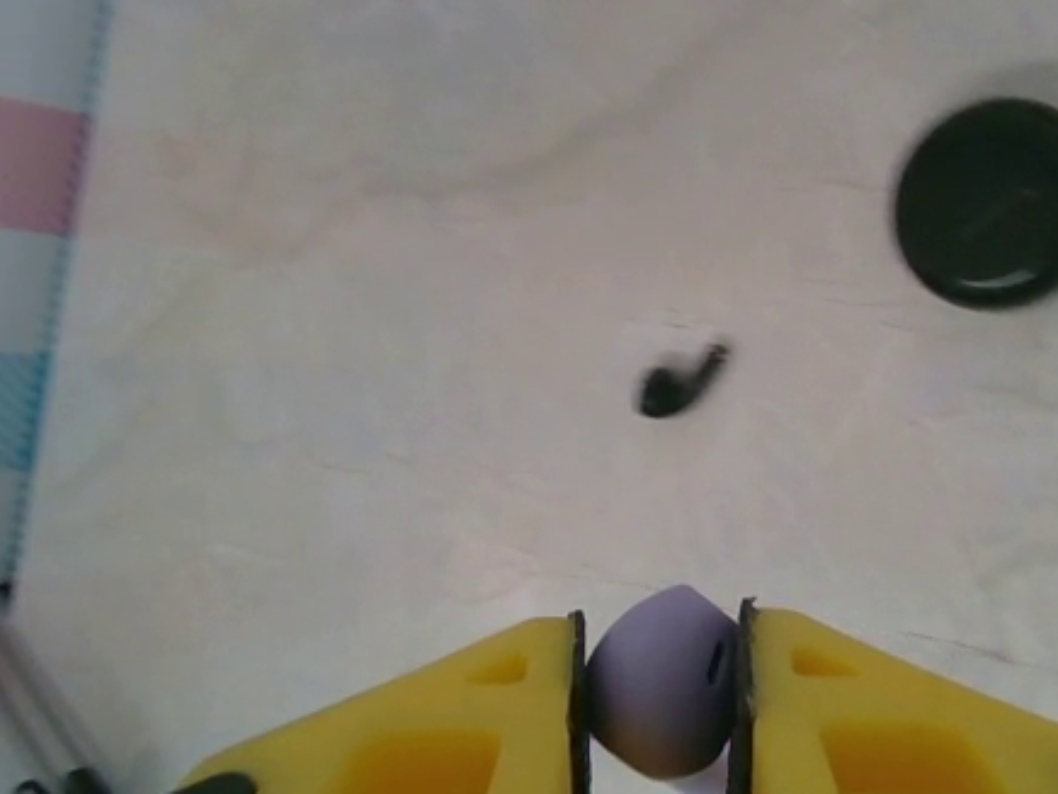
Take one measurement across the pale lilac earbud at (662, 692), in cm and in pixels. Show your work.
Actual span ≈ 1.6 cm
Edge pixels: (662, 591), (662, 778)
Apparent span = 778 − 591 = 187 px
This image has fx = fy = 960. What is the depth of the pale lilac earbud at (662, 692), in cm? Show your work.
Distance = focal length × actual span / apparent span = 960 × 1.6 / 187 = 8.2 cm
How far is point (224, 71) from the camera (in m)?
0.501
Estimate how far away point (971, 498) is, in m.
0.230
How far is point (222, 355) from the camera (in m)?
0.479
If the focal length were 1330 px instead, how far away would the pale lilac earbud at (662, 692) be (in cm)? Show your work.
Distance = focal length × actual span / apparent span = 1330 × 1.6 / 187 = 11.4 cm
